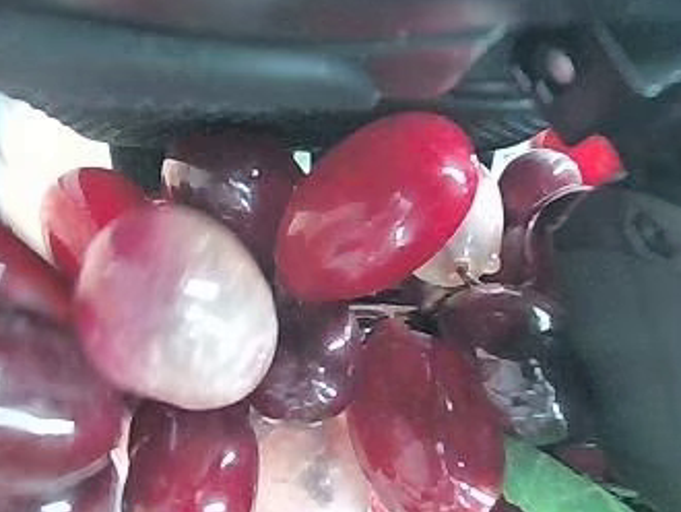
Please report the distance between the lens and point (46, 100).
0.055 metres or so.

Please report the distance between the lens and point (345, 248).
0.063 metres or so.

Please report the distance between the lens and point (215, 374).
0.060 metres or so.

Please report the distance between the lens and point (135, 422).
0.067 metres or so.

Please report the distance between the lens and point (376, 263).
0.064 metres or so.

